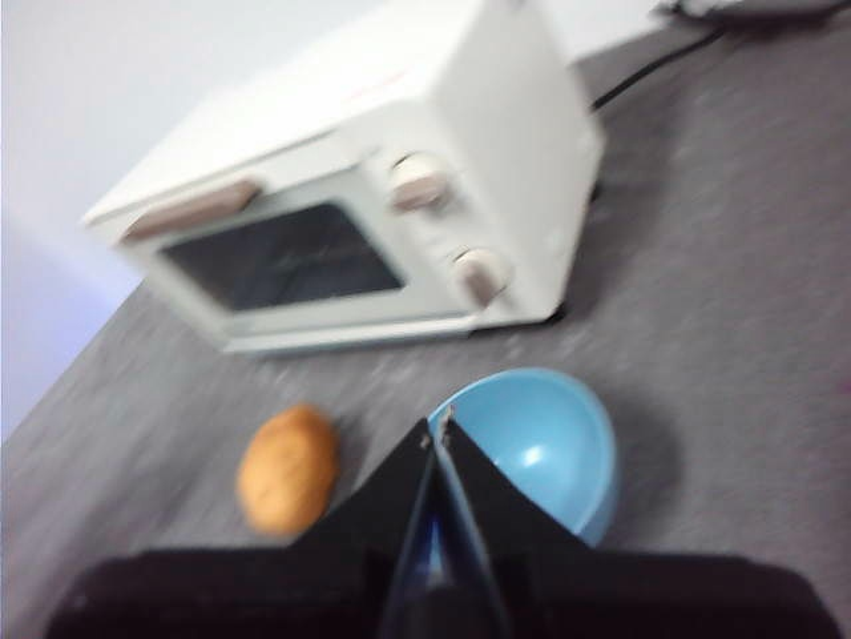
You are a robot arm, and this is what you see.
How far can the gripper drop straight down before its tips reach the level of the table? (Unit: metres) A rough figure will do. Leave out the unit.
0.20

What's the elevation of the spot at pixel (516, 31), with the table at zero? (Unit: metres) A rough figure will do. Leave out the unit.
0.17

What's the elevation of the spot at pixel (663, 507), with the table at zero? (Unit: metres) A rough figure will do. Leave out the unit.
0.00

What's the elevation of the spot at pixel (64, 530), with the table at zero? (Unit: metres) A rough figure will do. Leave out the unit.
0.00

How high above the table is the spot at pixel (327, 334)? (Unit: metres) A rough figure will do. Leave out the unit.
0.03

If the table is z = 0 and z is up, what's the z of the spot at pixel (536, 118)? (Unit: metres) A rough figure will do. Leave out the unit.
0.12

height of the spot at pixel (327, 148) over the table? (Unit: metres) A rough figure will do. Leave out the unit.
0.19

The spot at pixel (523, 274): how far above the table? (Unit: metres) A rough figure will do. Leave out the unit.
0.07

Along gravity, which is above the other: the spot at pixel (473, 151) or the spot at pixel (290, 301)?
spot at pixel (473, 151)

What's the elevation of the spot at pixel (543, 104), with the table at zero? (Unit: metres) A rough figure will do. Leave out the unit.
0.12

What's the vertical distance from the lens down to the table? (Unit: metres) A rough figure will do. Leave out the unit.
0.30

